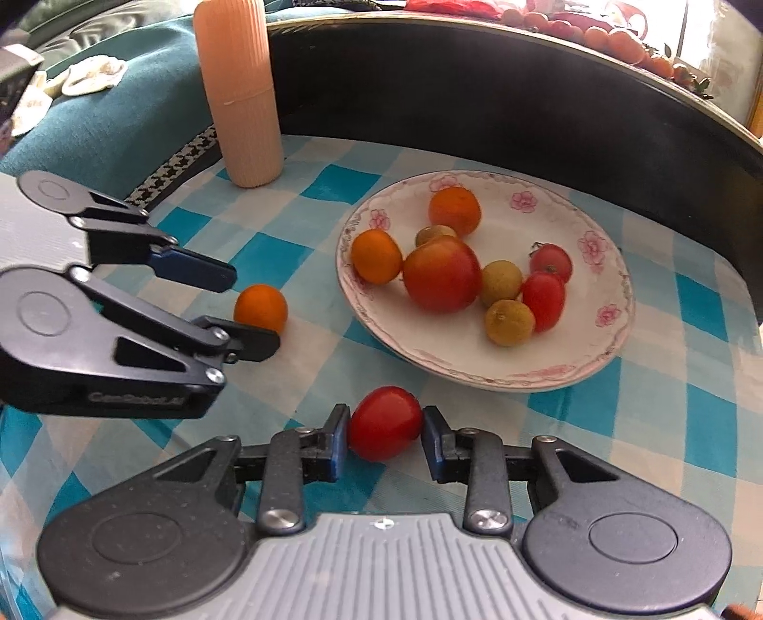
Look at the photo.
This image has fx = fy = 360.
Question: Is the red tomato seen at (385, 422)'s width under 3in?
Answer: Yep.

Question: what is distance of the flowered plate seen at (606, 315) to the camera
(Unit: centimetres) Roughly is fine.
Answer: 18cm.

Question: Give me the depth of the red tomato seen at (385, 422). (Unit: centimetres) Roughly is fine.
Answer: 14cm.

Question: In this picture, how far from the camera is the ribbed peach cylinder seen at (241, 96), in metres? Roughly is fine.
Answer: 0.23m.

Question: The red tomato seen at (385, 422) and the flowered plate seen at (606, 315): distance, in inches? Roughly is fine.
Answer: 6in.

